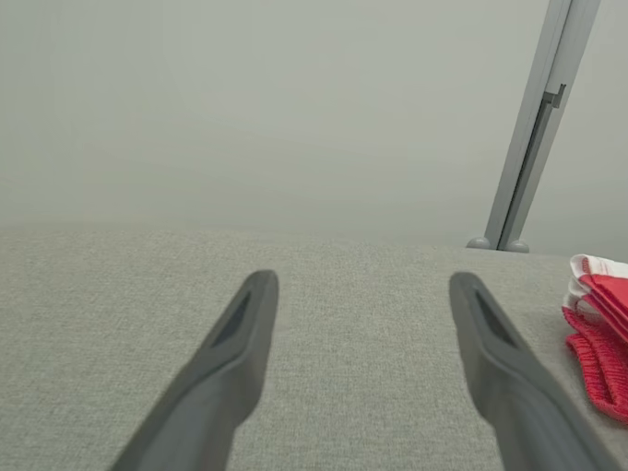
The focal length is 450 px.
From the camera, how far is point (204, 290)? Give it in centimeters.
It's about 35.5 centimetres away.
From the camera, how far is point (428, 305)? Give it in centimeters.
It's about 34.2 centimetres away.
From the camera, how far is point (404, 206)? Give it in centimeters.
It's about 73.8 centimetres away.
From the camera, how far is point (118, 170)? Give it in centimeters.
It's about 76.3 centimetres away.
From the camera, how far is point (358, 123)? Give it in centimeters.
It's about 68.7 centimetres away.
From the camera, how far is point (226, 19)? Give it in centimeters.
It's about 64.4 centimetres away.
